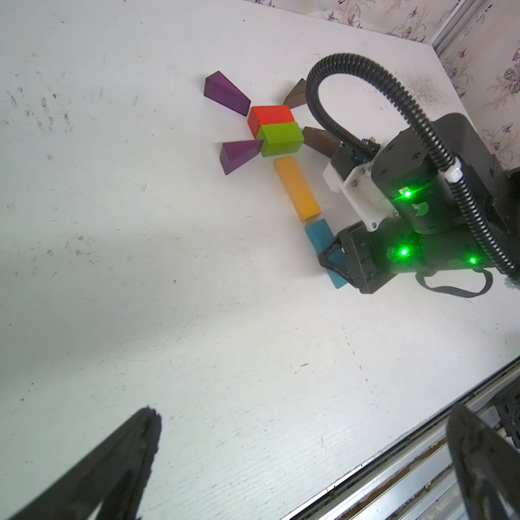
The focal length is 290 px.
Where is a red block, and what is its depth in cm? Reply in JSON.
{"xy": [263, 116], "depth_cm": 40.8}
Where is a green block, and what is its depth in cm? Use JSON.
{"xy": [281, 136], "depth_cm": 40.9}
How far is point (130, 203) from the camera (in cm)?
32.5
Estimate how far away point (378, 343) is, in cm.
39.5
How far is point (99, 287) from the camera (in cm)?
28.6
